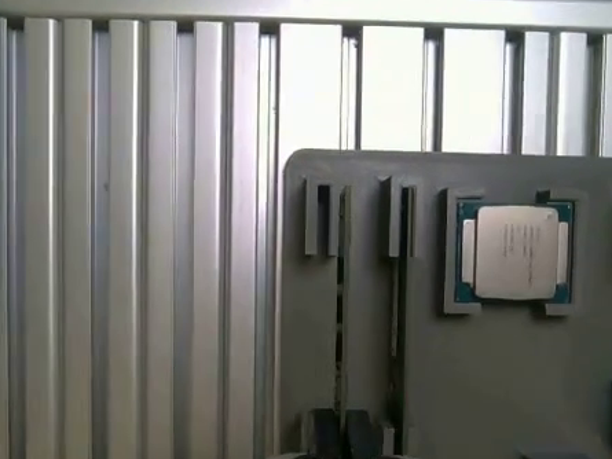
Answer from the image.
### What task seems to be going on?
The robot seems to be handling computer parts at a grey fixture.

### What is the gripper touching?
Seemingly a thin upright part in a grey slot

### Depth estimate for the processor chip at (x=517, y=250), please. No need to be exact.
Around 25 centimetres.

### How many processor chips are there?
One

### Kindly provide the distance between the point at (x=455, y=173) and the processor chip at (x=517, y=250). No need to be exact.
Just about 5 centimetres.

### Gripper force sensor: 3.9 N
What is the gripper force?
3.9 N

